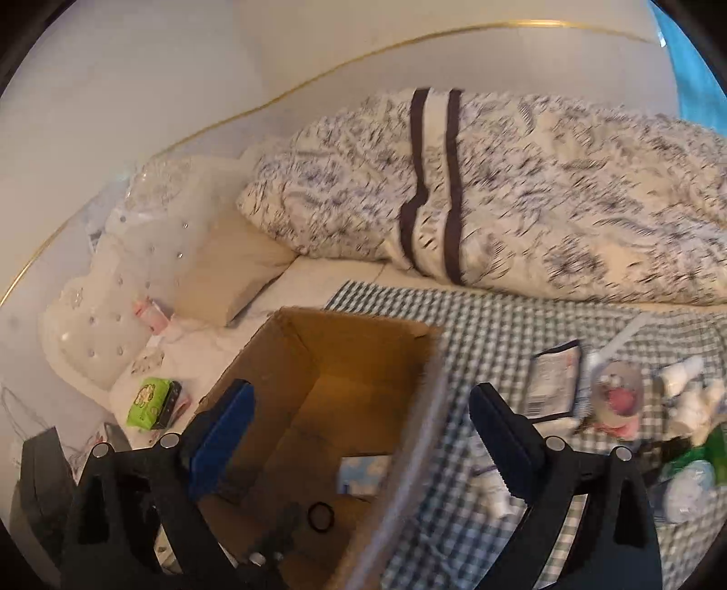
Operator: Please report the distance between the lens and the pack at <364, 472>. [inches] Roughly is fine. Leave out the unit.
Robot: 11
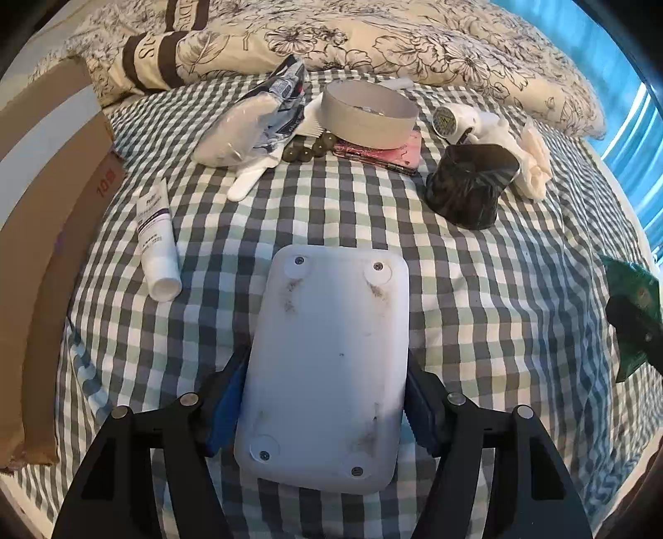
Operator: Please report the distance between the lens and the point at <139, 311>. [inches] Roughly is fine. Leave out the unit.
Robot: 5
